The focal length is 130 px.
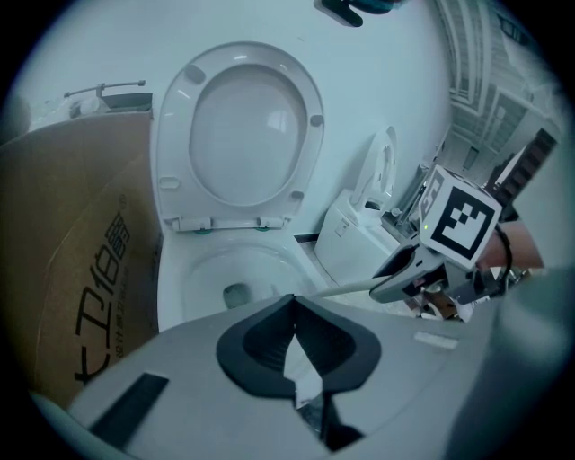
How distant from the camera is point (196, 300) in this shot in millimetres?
269

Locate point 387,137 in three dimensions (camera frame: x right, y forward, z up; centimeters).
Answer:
(62.1, 65.5, 58.9)

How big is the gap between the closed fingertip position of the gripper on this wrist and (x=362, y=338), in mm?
69

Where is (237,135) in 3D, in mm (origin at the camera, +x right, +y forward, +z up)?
(-107, 233, 191)

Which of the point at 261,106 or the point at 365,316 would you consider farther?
the point at 261,106

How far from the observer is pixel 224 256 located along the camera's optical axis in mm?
364

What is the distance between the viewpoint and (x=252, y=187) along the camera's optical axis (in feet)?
1.020

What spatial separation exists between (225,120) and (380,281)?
389 mm

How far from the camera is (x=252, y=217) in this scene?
1.210ft

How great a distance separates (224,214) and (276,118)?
255mm

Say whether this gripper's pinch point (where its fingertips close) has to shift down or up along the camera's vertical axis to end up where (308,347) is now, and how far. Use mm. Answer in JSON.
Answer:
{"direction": "down", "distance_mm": 31}

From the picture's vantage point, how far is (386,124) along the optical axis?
0.671 m

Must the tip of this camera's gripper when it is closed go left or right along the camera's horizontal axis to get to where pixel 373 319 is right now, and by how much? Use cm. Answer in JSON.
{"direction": "right", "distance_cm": 3.7}

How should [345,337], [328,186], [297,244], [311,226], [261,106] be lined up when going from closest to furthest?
[345,337], [261,106], [297,244], [328,186], [311,226]

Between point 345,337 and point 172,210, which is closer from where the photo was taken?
point 345,337

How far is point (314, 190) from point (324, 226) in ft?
0.898

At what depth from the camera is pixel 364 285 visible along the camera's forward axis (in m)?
0.193

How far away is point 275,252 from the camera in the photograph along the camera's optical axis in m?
0.403

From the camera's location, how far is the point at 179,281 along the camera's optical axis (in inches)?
8.18

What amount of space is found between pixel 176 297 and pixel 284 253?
283mm

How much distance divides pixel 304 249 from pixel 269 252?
0.670 meters

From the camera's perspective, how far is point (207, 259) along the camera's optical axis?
1.058 feet

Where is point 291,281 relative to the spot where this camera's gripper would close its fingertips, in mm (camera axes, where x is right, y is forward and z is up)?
(-4, 283, -106)

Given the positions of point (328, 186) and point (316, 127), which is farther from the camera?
point (328, 186)

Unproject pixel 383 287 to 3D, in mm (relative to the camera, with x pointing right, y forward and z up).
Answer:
(129, 158, -82)

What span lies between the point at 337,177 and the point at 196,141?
779 mm

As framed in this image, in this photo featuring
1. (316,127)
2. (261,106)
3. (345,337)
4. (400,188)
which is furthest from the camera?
(400,188)
